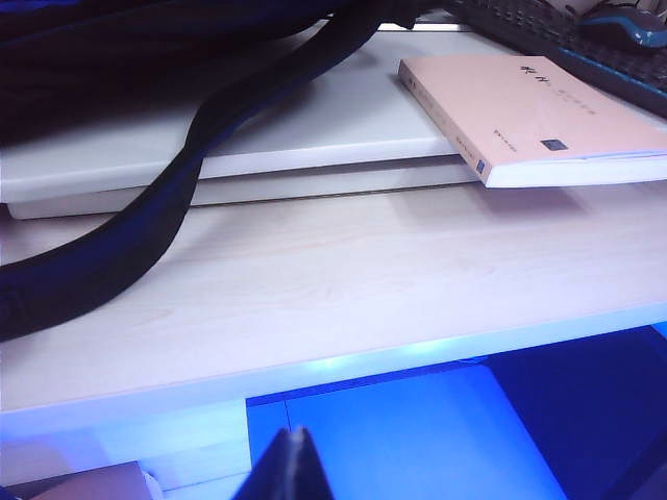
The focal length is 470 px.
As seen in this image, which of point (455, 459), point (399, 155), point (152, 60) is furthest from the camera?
point (455, 459)

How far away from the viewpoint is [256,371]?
0.27 metres

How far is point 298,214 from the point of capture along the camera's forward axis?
378 millimetres

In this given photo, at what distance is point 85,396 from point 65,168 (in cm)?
15.9

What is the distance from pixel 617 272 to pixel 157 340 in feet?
1.08

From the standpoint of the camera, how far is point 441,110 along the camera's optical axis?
386 millimetres

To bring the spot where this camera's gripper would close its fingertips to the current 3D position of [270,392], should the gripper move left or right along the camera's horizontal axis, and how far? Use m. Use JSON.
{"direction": "left", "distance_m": 0.033}

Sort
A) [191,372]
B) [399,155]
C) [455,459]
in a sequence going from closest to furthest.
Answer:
[191,372] → [399,155] → [455,459]

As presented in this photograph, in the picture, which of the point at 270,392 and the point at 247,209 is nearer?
the point at 270,392

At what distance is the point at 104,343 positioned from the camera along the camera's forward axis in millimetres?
268

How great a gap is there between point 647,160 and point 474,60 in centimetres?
19.2

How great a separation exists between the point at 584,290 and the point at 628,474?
64.9 cm

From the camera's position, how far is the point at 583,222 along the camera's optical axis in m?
0.41

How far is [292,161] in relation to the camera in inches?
14.14

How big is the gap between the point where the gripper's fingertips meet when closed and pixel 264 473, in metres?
0.01

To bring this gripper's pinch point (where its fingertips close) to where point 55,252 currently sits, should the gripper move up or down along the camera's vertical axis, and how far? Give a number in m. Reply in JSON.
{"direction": "up", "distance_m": 0.037}

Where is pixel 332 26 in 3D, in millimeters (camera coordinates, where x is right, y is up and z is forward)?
(-7, 164, 345)

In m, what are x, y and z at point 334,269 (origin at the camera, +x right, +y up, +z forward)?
(-0.006, -0.013, 0.334)

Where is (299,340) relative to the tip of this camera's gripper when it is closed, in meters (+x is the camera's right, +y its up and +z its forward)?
(-0.016, -0.015, 0.189)

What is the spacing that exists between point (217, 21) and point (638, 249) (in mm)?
362

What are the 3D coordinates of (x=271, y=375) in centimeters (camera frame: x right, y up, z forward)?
(-4.1, -7.2, 27.3)

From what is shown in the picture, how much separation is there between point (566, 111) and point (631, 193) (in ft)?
0.40

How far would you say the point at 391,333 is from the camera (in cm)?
29.5

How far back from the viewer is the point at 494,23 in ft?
1.94

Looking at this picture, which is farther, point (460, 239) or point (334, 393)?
point (334, 393)

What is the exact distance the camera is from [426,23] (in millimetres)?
620

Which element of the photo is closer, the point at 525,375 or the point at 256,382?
the point at 256,382
